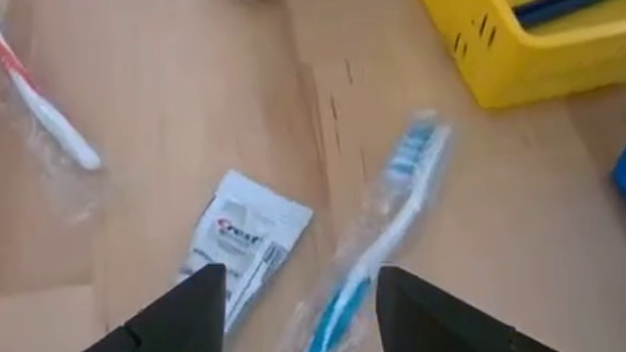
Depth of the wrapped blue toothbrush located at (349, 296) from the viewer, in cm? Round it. 18 cm.
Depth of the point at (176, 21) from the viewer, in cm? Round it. 24 cm.
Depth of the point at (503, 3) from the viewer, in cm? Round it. 19 cm.
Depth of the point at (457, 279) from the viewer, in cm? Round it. 19 cm.
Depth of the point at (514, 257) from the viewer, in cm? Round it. 20 cm.
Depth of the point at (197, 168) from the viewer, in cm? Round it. 21 cm.
